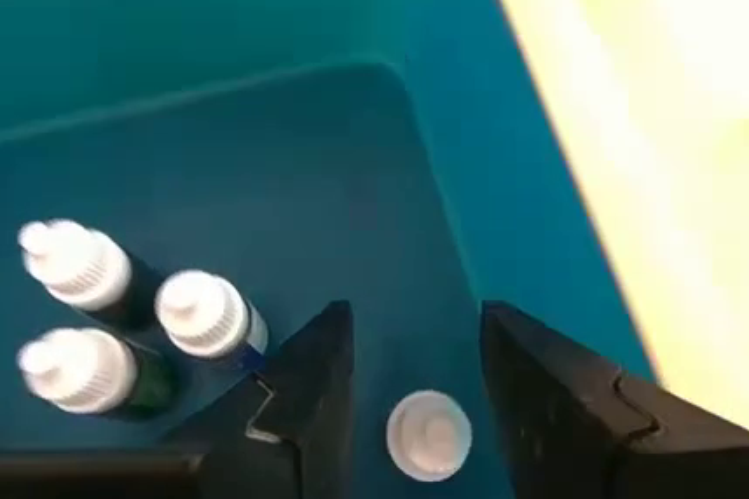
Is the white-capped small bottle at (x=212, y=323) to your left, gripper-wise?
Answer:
Yes
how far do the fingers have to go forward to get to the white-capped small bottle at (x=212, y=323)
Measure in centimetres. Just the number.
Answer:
0.9
